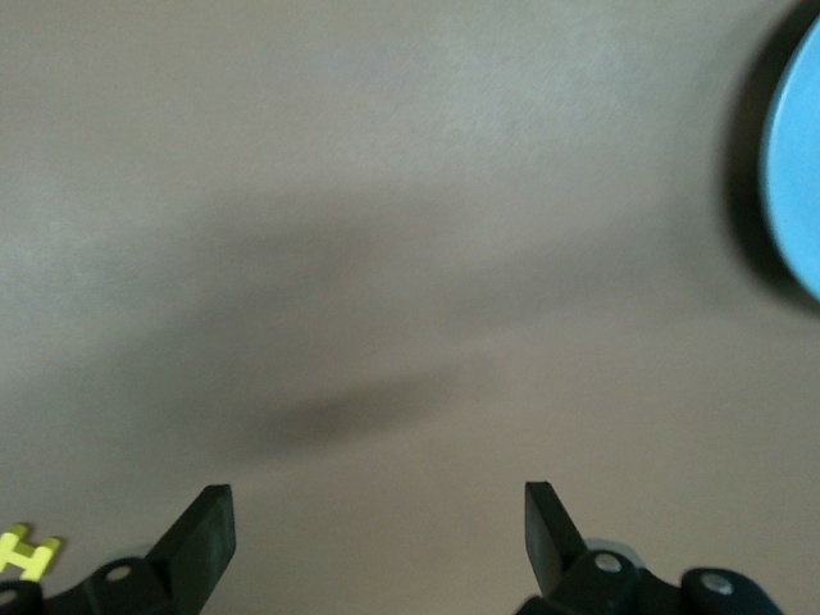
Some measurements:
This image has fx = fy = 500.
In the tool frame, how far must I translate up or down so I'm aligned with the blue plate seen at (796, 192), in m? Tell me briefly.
Move 0.110m up.

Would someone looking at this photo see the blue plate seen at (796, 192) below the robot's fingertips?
No.

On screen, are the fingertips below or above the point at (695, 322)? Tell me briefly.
The fingertips appear below the point at (695, 322) in the picture.

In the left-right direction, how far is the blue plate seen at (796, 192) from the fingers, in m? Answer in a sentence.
The off-center distance of the blue plate seen at (796, 192) from the gripper centerline is 0.215m right.

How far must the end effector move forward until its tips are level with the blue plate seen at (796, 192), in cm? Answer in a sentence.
The gripper's remaining advance to be level with the blue plate seen at (796, 192) is 10.8cm.

